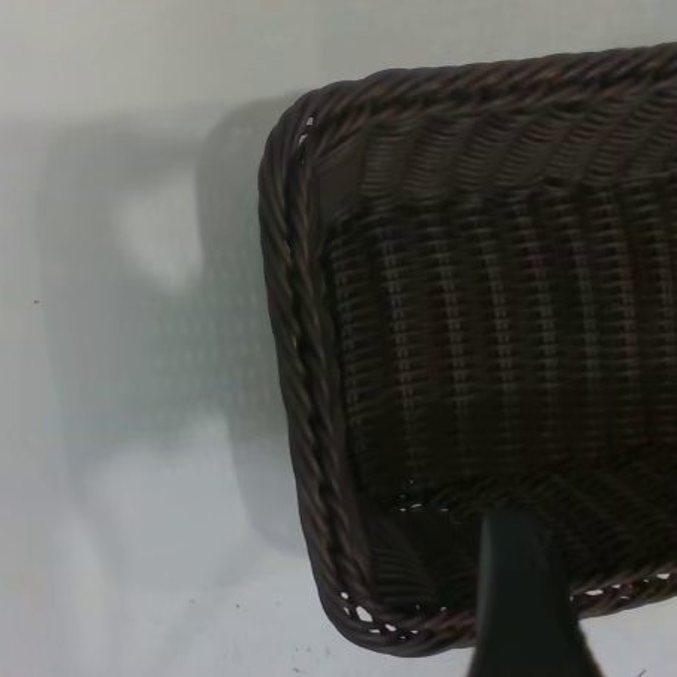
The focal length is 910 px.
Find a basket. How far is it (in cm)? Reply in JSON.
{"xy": [534, 261], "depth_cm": 41.9}
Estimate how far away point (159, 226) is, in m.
0.390
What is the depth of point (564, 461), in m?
0.433
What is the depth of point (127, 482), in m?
0.396
